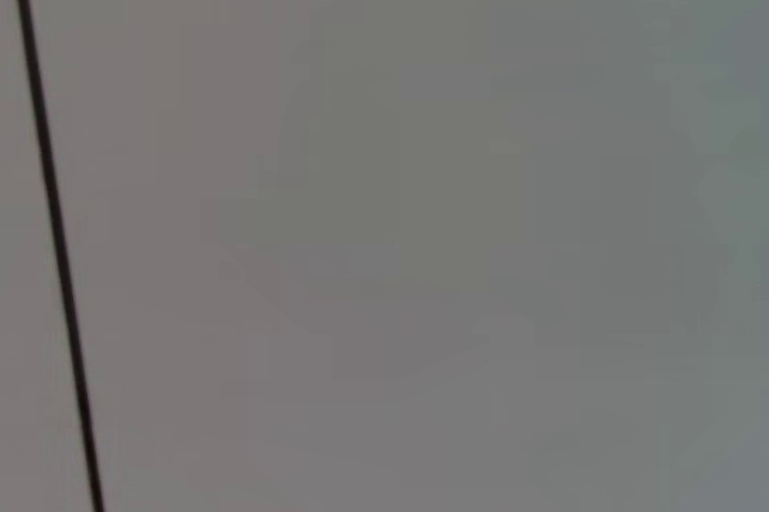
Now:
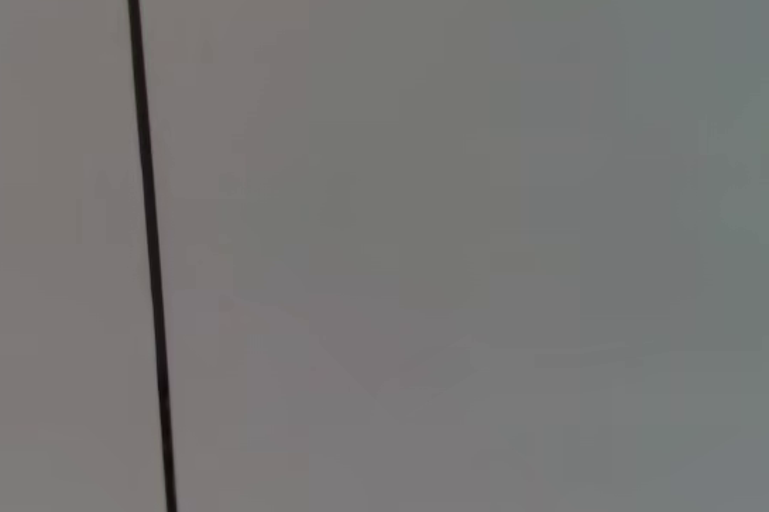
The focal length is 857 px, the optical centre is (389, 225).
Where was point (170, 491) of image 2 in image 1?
[101, 508]
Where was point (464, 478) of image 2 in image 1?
[406, 477]
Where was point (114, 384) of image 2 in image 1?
[37, 402]
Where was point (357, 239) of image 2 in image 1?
[284, 240]
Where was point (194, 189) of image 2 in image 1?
[110, 197]
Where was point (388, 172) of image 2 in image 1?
[313, 171]
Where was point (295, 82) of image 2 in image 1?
[211, 82]
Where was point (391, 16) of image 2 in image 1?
[307, 11]
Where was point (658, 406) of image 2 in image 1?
[598, 394]
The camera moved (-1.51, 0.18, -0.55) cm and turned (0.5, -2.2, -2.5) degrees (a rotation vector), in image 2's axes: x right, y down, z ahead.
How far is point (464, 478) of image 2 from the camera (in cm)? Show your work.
In image 1: (406, 477)
Lens distortion: small
Without the rotation = (406, 477) rotated by (-0.5, 2.2, 2.5) degrees = (428, 487)
Shift in x = 428 - 464 = -36 px
Pixels from centre = 428 - 389 = 39 px
Depth = (focal length · move right - pixels from centre · move ahead) / shift = (857 · (-1.51) - 39 · (-0.55)) / (-36) = (-1294.07 - (-21.45)) / (-36) = -1272.62 / (-36) = 35.4 cm
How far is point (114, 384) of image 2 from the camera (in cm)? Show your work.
In image 1: (37, 402)
Lens distortion: small
Without the rotation = (37, 402) rotated by (-0.5, 2.2, 2.5) degrees = (67, 392)
Shift in x = 67 - 114 = -47 px
Pixels from centre = 67 - 389 = -322 px
Depth = (focal length · move right - pixels from centre · move ahead) / shift = (857 · (-1.51) - (-322) · (-0.55)) / (-47) = (-1294.07 - 177.1) / (-47) = -1471.17 / (-47) = 31.3 cm
